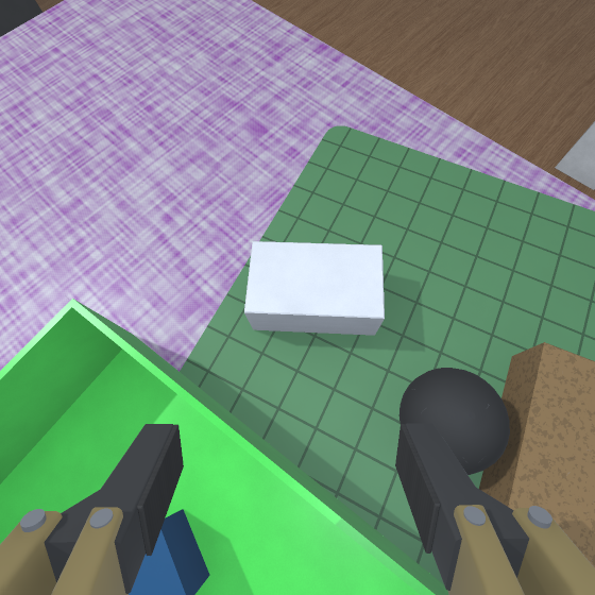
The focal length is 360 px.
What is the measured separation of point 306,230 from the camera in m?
0.330

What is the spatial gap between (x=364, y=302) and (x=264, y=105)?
0.261m

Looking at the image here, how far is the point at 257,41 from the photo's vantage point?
427 mm

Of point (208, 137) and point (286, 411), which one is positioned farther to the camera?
point (208, 137)

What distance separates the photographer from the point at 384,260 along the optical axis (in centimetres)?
31.5

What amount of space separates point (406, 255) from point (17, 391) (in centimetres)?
29.7

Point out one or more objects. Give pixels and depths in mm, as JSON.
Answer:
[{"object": "ball", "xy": [459, 414], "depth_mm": 206}, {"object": "bin", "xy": [221, 488], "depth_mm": 252}, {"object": "block", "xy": [172, 562], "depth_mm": 201}, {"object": "box", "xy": [316, 288], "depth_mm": 260}]

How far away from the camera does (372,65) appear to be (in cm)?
146.3

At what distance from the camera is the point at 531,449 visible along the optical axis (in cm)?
21.7

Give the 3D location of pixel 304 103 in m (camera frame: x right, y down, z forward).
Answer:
(0.007, -0.207, 0.388)

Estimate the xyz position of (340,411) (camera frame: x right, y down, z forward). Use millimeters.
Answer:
(32, 85, 271)

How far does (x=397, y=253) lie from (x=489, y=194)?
4.22 inches

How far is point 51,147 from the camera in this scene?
1.243ft

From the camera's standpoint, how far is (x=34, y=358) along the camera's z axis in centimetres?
22.0

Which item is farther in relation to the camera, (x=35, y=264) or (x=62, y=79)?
(x=62, y=79)

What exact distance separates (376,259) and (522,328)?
133 mm

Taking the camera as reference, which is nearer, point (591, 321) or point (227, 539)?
point (227, 539)

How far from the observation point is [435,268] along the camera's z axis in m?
0.311
